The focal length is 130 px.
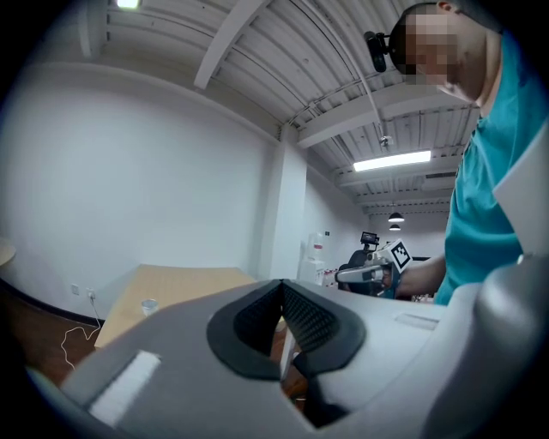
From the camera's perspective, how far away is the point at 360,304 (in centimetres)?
6.2

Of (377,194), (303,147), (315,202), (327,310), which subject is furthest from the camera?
(377,194)

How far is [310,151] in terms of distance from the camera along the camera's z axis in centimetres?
237.5

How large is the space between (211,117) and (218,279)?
176.7cm

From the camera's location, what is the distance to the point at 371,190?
12.429ft

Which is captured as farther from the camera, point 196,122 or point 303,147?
point 303,147

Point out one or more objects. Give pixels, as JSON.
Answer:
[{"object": "cup", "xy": [148, 306]}]

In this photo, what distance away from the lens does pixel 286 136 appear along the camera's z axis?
5.733ft

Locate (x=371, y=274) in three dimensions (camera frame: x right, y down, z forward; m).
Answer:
(0.196, 0.116, 0.220)

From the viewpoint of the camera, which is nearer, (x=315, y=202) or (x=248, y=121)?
(x=248, y=121)

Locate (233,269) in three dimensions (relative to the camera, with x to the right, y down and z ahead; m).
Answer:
(-0.462, 0.563, 1.339)

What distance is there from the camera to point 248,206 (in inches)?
62.12

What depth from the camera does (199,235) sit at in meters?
1.194

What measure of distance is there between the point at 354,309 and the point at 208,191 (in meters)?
1.453

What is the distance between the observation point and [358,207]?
4730mm

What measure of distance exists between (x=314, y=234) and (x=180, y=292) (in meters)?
1.873

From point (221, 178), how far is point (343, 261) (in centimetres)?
398.6

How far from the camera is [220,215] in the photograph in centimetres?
134.3
